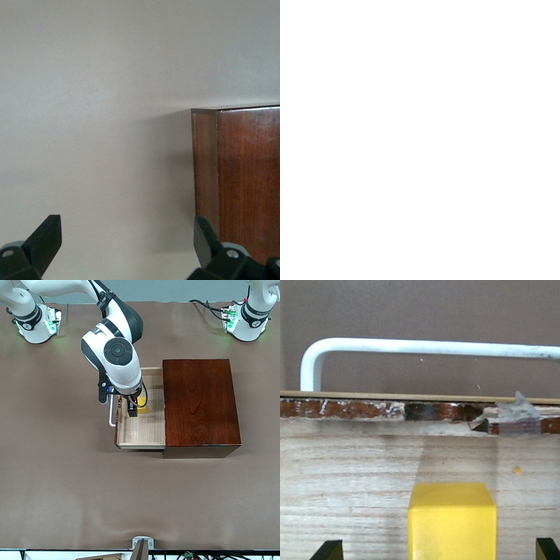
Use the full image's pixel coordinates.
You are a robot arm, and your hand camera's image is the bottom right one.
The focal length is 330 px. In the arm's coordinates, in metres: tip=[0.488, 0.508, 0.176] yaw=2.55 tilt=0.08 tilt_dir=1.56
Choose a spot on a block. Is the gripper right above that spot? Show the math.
Block: pixel (451, 536)
Going straight down, the gripper lands at: (439, 533)
Gap right in the image ≈ 0.006 m
Gap up in the image ≈ -0.002 m
Image right, in the arm's axes = (cos(yaw), sin(yaw)) = (cos(2.55), sin(2.55)) = (-0.830, 0.558)
Image up, in the arm's axes = (-sin(yaw), cos(yaw)) = (-0.558, -0.830)
Move = gap right × image right + gap up × image up = 0.006 × (-0.830, 0.558) + (-0.002) × (-0.558, -0.830) = (-0.004, 0.005) m
New position = tip + move = (0.488, 0.508) + (-0.004, 0.005) = (0.484, 0.513) m
Length of the move = √((-0.004)² + 0.005²) = 0.006 m
Lined up (within 0.02 m)? 0.006 < 0.02, so yes
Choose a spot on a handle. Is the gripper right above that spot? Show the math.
Handle: pixel (442, 351)
Going straight down, the gripper lands at: (439, 533)
Gap right in the image ≈ 0.004 m
Gap up in the image ≈ 0.096 m
Image right, in the arm's axes = (cos(yaw), sin(yaw)) = (cos(2.55), sin(2.55)) = (-0.830, 0.558)
Image up, in the arm's axes = (-sin(yaw), cos(yaw)) = (-0.558, -0.830)
Move = gap right × image right + gap up × image up = 0.004 × (-0.830, 0.558) + 0.096 × (-0.558, -0.830) = (-0.057, -0.077) m
New position = tip + move = (0.488, 0.508) + (-0.057, -0.077) = (0.431, 0.431) m
Length of the move = √((-0.057)² + (-0.077)²) = 0.096 m
Lined up (within 0.02 m)? 0.096 ≥ 0.02, so no
